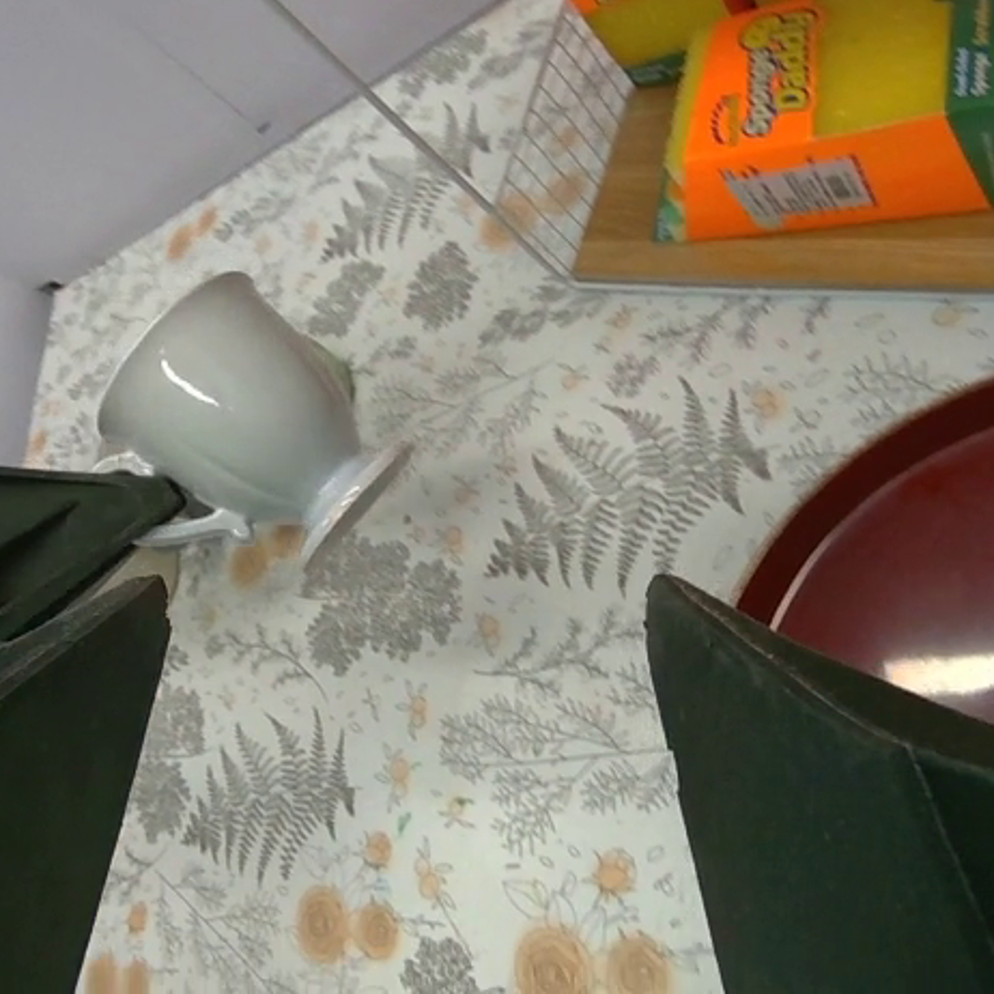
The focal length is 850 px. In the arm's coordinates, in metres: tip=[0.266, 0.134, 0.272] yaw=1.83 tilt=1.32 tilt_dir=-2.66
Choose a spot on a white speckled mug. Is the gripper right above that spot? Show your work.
White speckled mug: pixel (226, 403)
Where the gripper would land: (824, 716)
Gap right in the image ≈ -0.125 m
Gap up in the image ≈ 0.097 m
Image right, in the arm's axes = (cos(yaw), sin(yaw)) = (cos(1.83), sin(1.83)) = (-0.256, 0.967)
Image up, in the arm's axes = (-sin(yaw), cos(yaw)) = (-0.967, -0.256)
Move = gap right * image right + gap up * image up = -0.125 * (-0.256, 0.967) + 0.097 * (-0.967, -0.256) = (-0.062, -0.146) m
Goal = tip + move = (0.266, 0.134) + (-0.062, -0.146) = (0.204, -0.012) m
Length of the move = sqrt((-0.062)^2 + (-0.146)^2) = 0.159 m
Lined up (within 0.02 m)? 0.159 >= 0.02, so no
